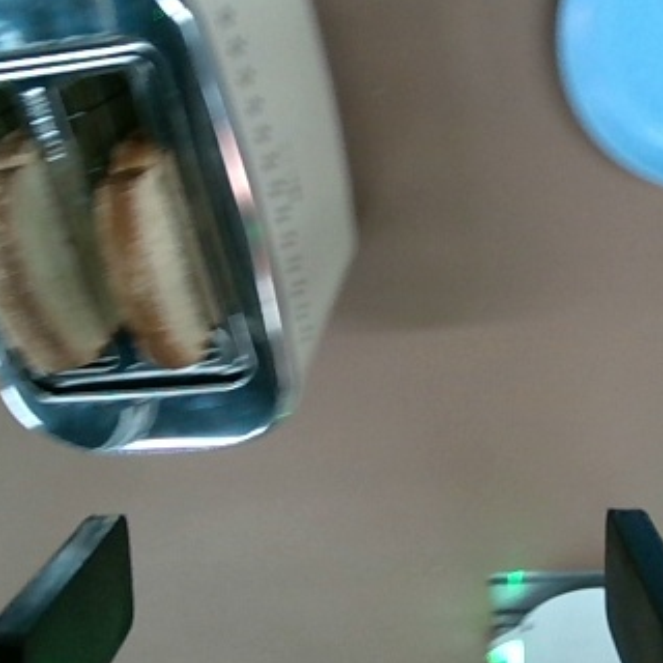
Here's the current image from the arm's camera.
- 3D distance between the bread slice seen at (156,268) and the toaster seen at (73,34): 9.7 cm
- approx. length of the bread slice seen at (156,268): 9.7 cm
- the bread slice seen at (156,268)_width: 3.9 cm
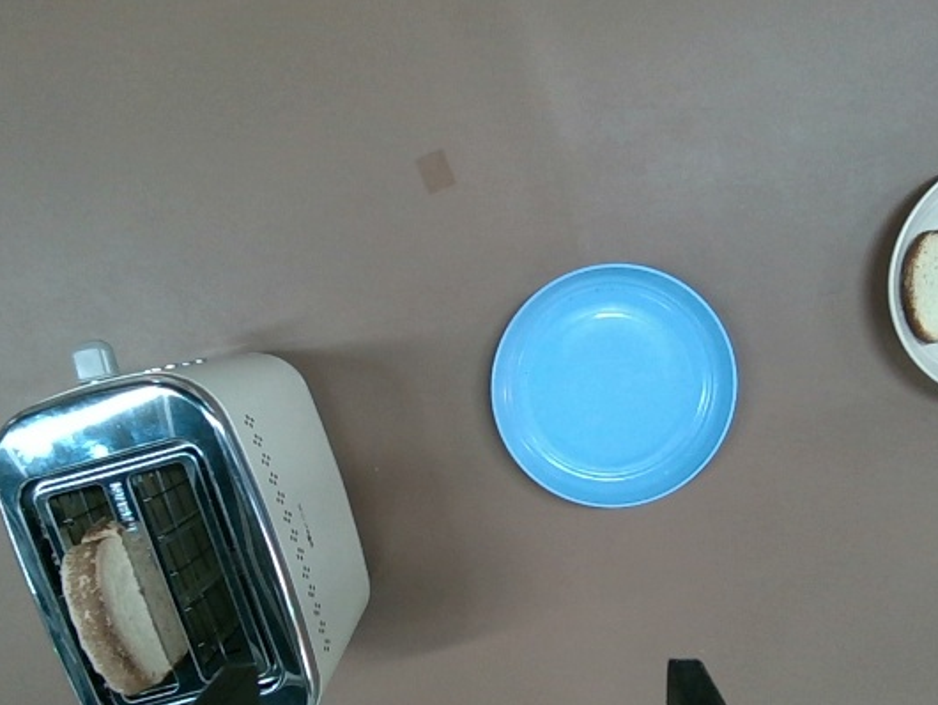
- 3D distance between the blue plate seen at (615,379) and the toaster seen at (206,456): 31.6 cm
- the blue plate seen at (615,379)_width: 19.8 cm
